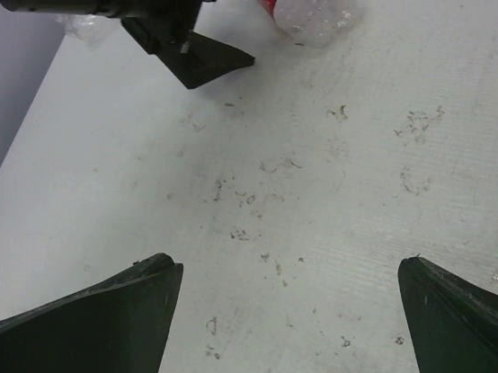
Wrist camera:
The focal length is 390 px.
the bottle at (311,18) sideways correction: Right: 0.018 m.
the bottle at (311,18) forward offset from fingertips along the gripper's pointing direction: 0.306 m.
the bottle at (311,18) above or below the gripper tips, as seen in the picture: Above.
